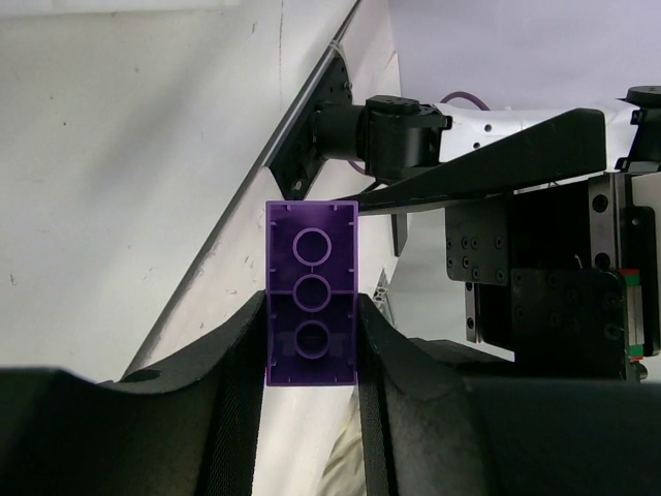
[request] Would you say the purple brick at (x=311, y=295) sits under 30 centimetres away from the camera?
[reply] Yes.
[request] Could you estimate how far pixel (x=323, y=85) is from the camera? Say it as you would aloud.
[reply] Forty-seven centimetres.
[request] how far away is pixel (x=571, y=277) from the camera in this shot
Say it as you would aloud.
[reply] Fourteen centimetres.
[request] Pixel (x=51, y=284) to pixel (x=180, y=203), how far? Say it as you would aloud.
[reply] Eleven centimetres.
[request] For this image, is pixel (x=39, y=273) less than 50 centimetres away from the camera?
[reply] Yes.
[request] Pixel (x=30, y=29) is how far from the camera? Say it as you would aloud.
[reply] Twenty centimetres.
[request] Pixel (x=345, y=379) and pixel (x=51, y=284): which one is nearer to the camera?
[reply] Pixel (x=345, y=379).
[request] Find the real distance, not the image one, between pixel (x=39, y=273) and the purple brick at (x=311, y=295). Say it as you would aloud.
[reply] Eighteen centimetres.
